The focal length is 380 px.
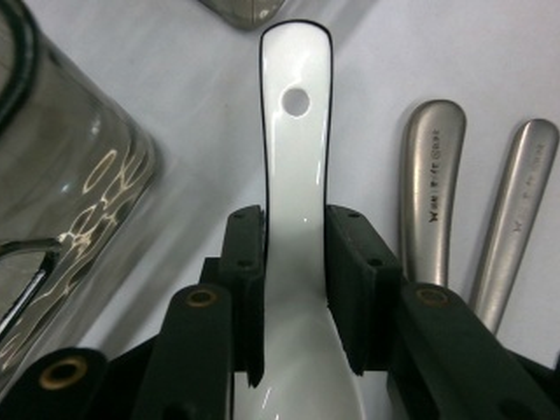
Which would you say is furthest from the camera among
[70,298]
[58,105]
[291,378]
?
[70,298]

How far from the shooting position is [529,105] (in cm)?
12.9

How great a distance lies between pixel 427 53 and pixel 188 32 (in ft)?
0.263

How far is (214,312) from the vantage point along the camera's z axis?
6.6cm

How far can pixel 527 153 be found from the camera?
127mm

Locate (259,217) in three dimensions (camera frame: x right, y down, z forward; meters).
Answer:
(-0.005, 0.002, 0.096)

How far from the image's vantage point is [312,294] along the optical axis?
0.098 meters

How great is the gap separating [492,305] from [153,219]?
4.42 inches

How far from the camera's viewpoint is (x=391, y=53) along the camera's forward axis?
12.8 cm

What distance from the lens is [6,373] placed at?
0.105 metres

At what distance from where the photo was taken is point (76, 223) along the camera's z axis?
85 mm

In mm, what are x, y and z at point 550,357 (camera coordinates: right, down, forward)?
(87, 48, 125)

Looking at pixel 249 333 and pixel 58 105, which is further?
pixel 249 333

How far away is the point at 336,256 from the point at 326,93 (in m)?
0.042

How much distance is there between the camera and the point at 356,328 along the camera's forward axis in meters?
0.078

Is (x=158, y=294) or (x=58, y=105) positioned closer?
(x=58, y=105)

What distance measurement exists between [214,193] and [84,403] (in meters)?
0.079

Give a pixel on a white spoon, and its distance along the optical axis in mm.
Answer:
[294, 158], 97 mm
